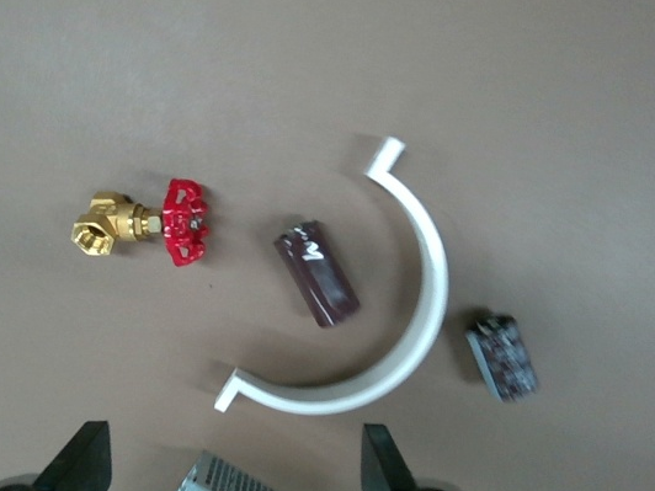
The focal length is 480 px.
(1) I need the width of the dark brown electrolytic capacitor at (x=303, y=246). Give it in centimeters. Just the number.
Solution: 2.7
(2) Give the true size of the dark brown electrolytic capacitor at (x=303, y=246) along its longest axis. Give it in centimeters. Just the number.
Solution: 6.4
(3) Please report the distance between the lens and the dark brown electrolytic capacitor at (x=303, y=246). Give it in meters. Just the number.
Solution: 0.283
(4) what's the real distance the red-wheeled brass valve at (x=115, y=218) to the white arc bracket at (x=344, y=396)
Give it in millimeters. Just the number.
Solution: 178
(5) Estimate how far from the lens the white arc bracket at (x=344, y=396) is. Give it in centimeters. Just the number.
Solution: 30.4
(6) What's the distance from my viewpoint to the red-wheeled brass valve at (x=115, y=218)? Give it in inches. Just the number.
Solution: 10.9
